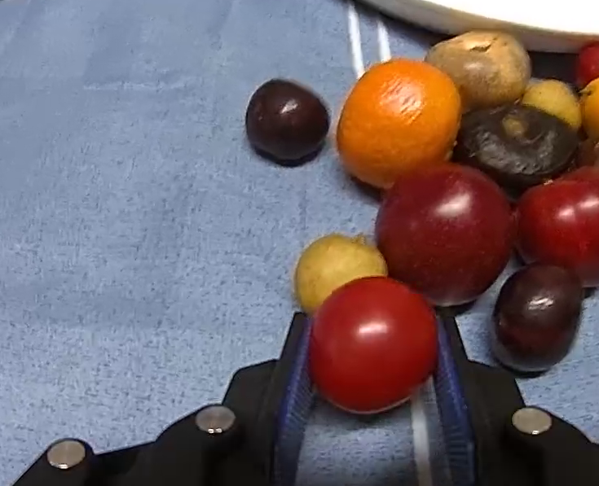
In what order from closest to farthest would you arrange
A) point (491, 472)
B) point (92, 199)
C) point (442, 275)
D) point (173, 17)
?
point (491, 472)
point (442, 275)
point (92, 199)
point (173, 17)

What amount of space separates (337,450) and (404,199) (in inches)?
2.81

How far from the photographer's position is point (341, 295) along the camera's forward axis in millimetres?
114

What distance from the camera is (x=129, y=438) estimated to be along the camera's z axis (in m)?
0.127

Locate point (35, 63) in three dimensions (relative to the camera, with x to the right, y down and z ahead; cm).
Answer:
(-14.2, -8.9, 22.5)

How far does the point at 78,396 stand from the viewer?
13.4cm

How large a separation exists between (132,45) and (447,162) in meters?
0.168

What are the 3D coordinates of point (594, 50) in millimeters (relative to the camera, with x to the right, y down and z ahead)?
(137, -90, 193)

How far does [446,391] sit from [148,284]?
9.9 centimetres

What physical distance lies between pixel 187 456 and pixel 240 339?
73 millimetres

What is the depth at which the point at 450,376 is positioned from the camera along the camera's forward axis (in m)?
0.093

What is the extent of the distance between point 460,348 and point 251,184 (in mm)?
103

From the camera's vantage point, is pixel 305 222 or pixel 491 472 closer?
pixel 491 472

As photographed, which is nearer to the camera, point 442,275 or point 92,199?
point 442,275

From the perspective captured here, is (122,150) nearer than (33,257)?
No

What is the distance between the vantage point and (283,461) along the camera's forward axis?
0.264 ft

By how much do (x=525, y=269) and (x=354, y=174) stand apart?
0.065m

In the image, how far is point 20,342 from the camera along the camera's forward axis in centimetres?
14.2

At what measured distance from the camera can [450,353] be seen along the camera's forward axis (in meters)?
0.100

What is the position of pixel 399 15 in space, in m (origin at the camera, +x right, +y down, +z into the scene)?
(0.047, -0.110, 0.222)

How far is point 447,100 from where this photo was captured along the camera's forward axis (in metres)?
0.151

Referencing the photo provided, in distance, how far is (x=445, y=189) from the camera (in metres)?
0.132

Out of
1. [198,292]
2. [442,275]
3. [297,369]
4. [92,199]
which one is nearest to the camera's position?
[297,369]
